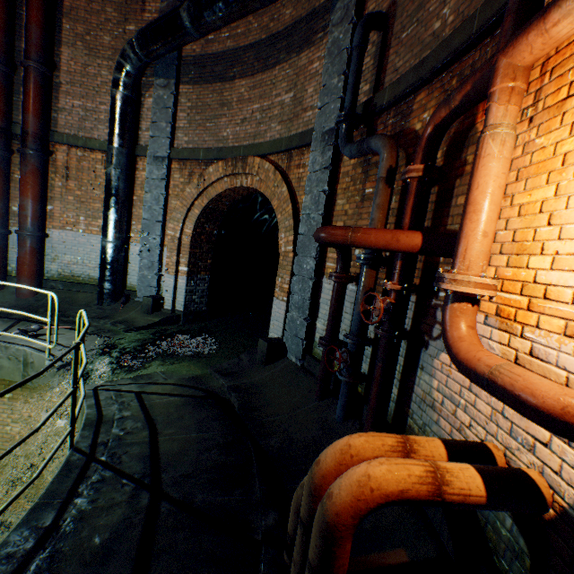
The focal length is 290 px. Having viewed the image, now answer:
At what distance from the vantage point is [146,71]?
8133 mm

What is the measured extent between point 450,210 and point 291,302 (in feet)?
11.1

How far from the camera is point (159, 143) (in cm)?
805

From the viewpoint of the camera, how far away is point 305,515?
1.87m

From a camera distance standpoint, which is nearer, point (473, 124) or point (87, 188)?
point (473, 124)

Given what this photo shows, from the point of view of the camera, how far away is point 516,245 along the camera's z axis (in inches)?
80.6

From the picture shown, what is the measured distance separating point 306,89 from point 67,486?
23.6 feet

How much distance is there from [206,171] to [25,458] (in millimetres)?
7692

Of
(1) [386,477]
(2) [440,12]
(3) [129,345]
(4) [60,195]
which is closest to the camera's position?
(1) [386,477]

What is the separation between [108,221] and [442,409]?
8.87m

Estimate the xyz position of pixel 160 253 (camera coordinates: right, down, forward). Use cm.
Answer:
(-370, -98, 837)

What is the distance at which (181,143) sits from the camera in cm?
809

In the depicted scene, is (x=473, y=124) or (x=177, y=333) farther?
(x=177, y=333)

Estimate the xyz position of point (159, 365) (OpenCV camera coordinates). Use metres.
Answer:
(-2.68, 1.65, 6.02)

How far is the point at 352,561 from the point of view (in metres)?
2.24

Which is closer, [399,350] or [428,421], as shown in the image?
[428,421]

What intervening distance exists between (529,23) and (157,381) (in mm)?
5813

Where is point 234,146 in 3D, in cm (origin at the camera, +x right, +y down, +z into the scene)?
(-135, -360, 737)

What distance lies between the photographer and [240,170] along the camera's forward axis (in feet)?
23.3

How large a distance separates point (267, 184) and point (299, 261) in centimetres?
235

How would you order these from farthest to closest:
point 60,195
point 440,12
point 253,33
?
point 60,195
point 253,33
point 440,12

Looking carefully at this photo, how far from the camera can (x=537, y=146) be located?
6.50 feet

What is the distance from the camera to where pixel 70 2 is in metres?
7.86
